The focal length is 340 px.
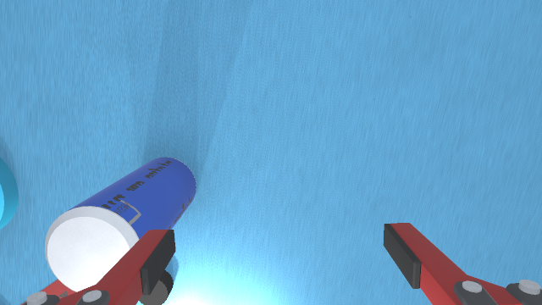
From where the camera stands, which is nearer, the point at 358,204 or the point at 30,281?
the point at 358,204

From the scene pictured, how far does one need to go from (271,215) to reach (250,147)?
66 mm

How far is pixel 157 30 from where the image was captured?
0.945 ft

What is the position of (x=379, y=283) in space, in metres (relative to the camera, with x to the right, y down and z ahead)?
(0.104, 0.125, 0.329)

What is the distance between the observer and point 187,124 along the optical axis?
11.92 inches

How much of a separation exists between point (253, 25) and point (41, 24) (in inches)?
7.01

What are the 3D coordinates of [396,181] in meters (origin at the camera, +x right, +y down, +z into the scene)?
(0.113, 0.026, 0.309)

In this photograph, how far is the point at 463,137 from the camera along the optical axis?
0.984 feet

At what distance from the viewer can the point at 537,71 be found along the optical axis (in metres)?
0.288

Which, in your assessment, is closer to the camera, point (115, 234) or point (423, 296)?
point (115, 234)

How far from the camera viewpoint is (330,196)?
0.313 meters

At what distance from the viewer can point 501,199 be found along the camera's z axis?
1.017 feet

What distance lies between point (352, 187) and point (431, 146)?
0.252 ft

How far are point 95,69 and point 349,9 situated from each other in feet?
0.721

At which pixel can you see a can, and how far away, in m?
(117, 221), 0.181 m

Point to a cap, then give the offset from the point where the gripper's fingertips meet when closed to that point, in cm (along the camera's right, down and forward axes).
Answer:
[159, 291], offset (-10.5, 9.2, 17.4)

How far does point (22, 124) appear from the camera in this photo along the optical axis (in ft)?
1.004

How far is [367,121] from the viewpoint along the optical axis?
0.299 meters

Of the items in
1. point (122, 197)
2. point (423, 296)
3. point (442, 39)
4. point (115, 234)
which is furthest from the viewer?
point (423, 296)
